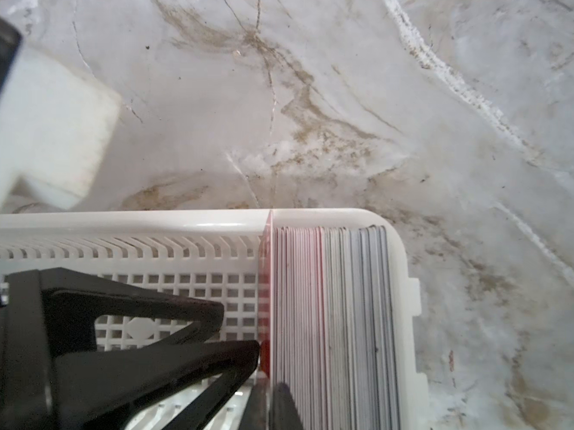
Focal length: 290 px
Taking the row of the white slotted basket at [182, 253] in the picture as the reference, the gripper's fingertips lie below it.
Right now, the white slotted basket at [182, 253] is 0.101 meters from the gripper tips.
